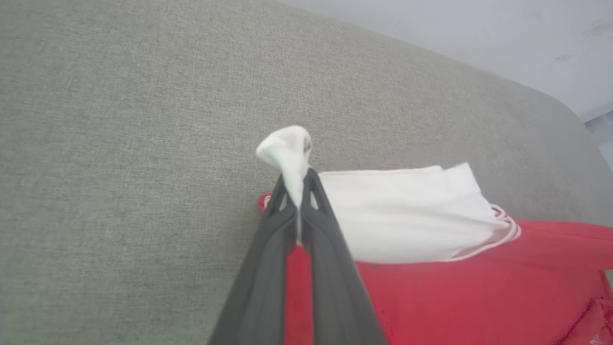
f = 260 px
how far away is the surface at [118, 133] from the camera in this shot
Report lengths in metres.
roughly 0.180 metres
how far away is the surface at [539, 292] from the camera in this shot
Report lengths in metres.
roughly 0.265 metres
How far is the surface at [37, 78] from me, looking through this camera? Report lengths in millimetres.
roughly 176 millimetres
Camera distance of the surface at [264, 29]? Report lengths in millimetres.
roughly 277 millimetres
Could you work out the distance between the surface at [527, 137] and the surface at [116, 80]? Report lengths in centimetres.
roughly 50.9 centimetres
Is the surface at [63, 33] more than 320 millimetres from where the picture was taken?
no
